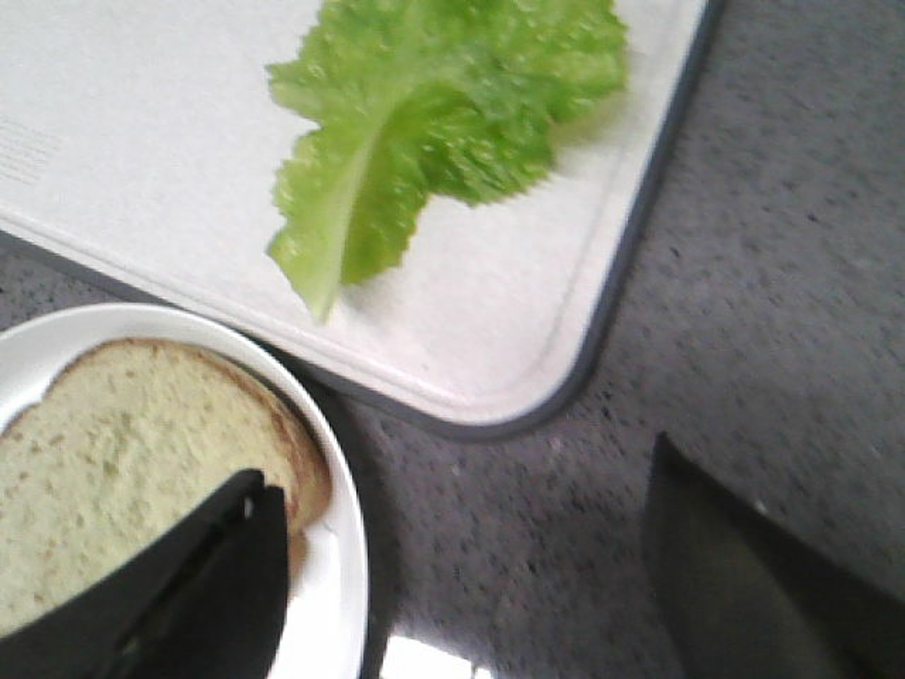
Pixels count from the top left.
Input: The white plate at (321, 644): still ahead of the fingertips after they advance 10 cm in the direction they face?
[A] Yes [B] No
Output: [B]
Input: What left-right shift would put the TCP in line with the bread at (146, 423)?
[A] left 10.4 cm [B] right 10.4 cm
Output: [A]
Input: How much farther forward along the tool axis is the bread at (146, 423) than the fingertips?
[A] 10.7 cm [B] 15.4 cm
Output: [A]
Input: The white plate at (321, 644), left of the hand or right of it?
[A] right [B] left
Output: [B]
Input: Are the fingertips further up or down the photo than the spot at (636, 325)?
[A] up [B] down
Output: [B]
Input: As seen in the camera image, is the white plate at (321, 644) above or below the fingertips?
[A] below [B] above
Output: [A]
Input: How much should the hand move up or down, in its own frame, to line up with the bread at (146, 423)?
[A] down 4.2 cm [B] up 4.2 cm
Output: [A]
